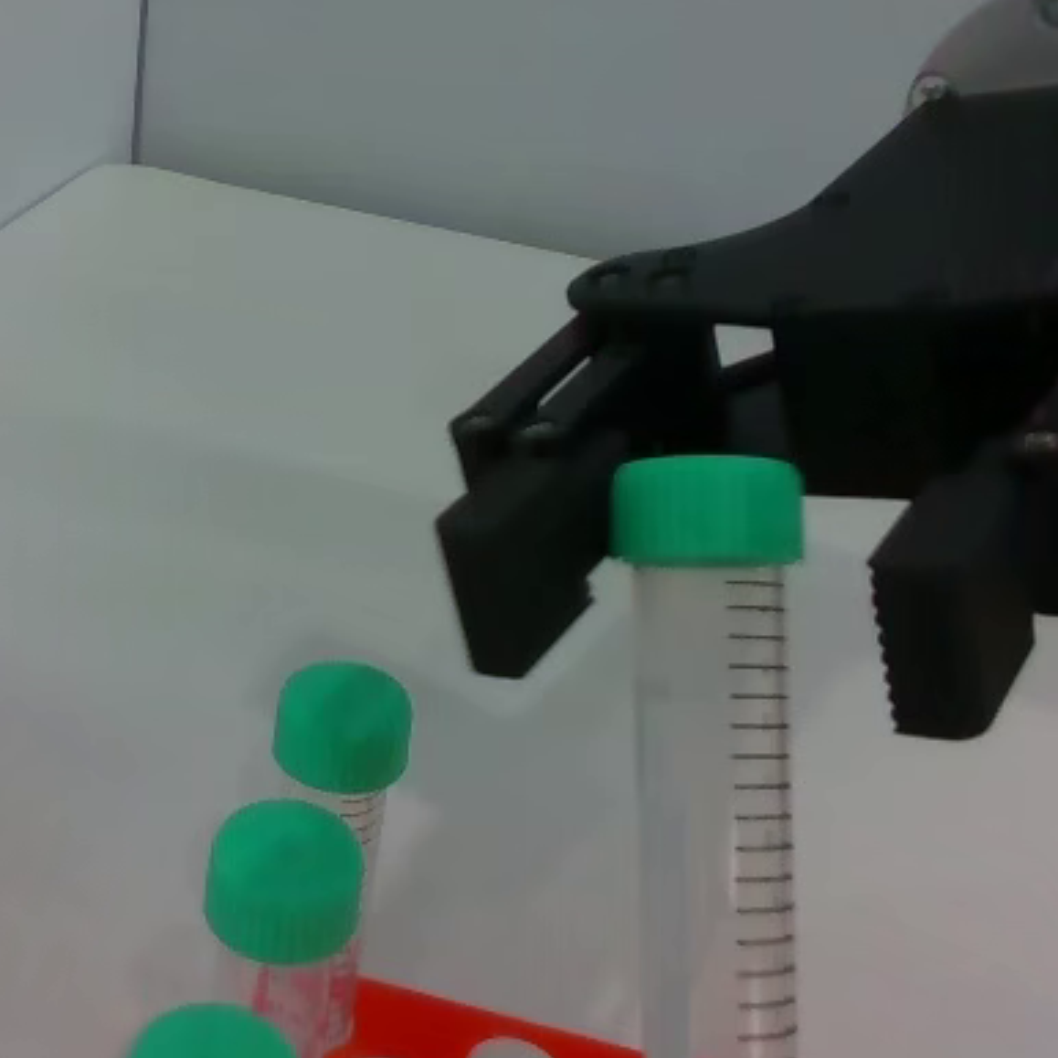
Prompt: What does the green cap near (283, 867) measure across? Round it.
Response: My estimate is 2 centimeters.

